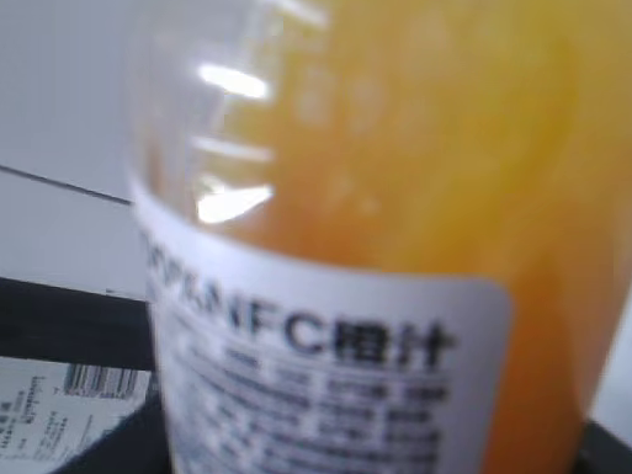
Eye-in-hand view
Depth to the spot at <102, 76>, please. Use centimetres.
37.7 centimetres
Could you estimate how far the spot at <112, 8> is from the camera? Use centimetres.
36.4 centimetres
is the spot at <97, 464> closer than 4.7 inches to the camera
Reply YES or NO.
YES
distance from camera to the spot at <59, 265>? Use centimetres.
41.9 centimetres
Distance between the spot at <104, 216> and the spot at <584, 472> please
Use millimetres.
393 millimetres
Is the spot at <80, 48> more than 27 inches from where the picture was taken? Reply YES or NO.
NO
